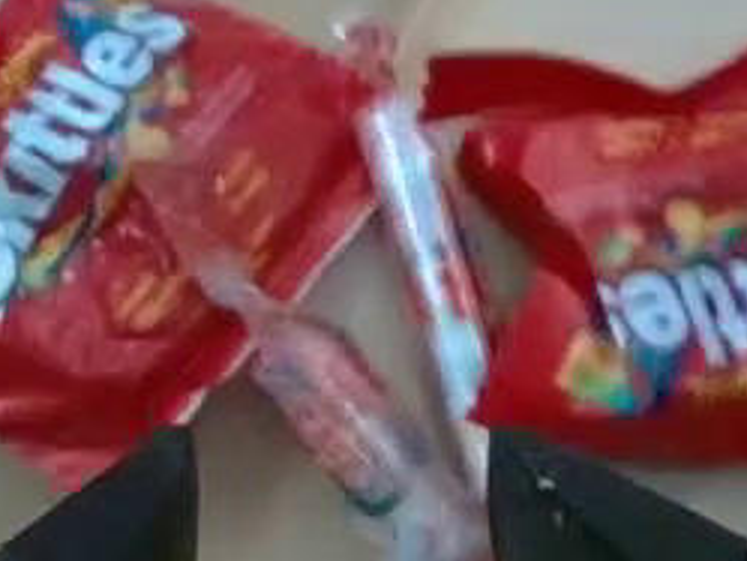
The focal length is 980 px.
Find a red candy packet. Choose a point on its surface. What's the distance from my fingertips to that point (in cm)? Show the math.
Where the fingertips would meet: at (347, 466), depth ≈ 11.0 cm
Red candy packet: at (733, 331), depth ≈ 13.3 cm
Ahead = object depth − fingertip depth = 13.3 − 11.0 = 2.3 cm
Right of the fingertips ≈ 5.5 cm
Down from the fingertips ≈ -1.4 cm
Distance = √(ahead² + right² + down²) = √(2.3² + 5.5² + (-1.4)²) = 6.1 cm
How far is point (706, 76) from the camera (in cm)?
14.8
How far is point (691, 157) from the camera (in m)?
0.14
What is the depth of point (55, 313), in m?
0.14
